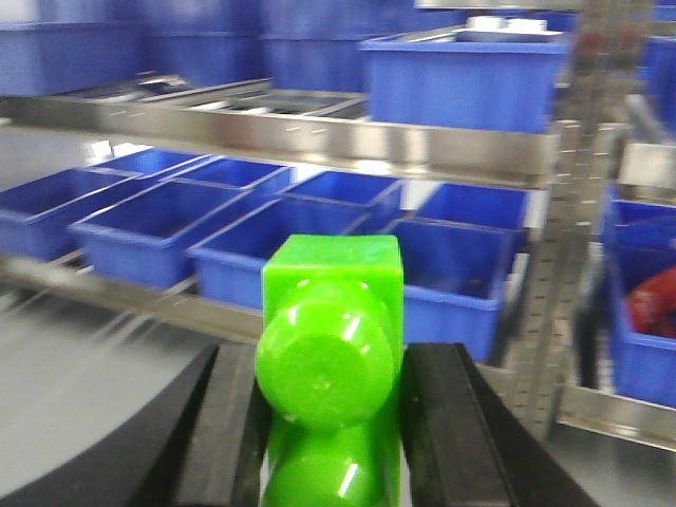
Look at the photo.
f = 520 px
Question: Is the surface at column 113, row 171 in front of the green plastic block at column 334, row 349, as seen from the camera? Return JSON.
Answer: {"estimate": false}

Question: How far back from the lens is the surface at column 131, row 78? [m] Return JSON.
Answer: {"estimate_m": 1.723}

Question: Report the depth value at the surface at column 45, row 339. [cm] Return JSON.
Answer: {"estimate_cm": 197.3}

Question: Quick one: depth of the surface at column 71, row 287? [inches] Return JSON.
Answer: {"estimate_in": 67.3}

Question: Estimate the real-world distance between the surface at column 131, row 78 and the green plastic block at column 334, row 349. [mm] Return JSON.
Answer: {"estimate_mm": 1814}

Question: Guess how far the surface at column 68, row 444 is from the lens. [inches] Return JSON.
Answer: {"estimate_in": 61.2}

